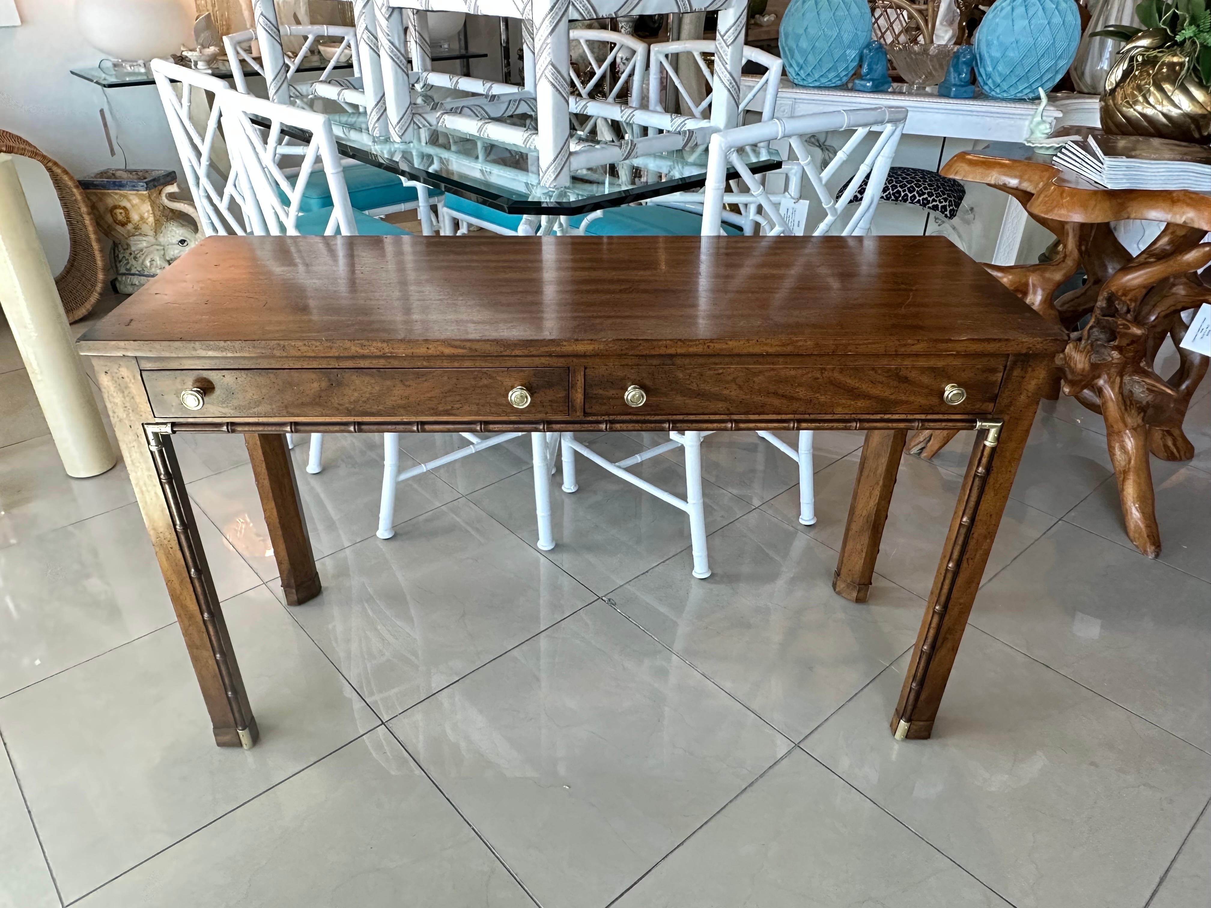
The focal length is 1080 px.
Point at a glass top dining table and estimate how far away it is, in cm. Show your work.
Location: (520, 167)
Endpoints: (283, 131), (774, 167)
Apparent size = sqrt((774 - 283)**2 + (167 - 131)**2) = 492 px
True size ~ 105.0 cm
Distance from the camera = focal length * true size / apparent size = 1080 * 105.0 / 492 = 230.5 cm
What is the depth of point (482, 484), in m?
2.816
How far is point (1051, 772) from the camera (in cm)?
200.6
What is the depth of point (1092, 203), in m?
2.246
